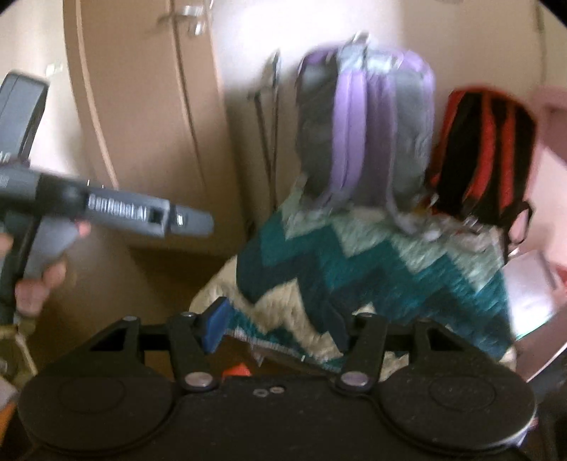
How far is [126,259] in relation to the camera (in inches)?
49.38

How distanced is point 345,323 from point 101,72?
3.990 ft

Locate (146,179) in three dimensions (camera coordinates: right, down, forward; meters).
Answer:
(-0.564, -0.261, 1.020)

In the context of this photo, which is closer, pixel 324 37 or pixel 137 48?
pixel 324 37

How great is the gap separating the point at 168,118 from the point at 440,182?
35.16 inches

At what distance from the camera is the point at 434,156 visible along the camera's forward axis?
0.56 m

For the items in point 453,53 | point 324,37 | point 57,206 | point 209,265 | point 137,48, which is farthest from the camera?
point 209,265

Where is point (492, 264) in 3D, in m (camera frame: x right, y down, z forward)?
(0.488, 0.054, 0.454)

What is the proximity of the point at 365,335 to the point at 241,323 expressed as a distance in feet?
1.77

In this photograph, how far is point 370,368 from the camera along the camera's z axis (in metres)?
0.06

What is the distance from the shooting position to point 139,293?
1.05 m

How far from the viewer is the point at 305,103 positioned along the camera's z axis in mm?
538

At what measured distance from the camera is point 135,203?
0.14 metres

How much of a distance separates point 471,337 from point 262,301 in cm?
38.7

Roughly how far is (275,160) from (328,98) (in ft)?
1.20

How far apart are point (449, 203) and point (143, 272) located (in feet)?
4.13

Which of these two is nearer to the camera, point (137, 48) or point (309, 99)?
point (309, 99)

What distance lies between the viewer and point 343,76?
44.1cm

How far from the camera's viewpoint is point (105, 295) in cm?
105.2

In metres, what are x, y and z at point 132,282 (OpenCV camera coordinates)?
(-0.687, 0.198, 1.107)

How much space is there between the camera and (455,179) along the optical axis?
52.9 centimetres

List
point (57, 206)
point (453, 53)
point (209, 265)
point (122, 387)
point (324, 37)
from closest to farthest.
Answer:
point (122, 387), point (57, 206), point (453, 53), point (324, 37), point (209, 265)

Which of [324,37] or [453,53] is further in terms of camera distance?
[324,37]
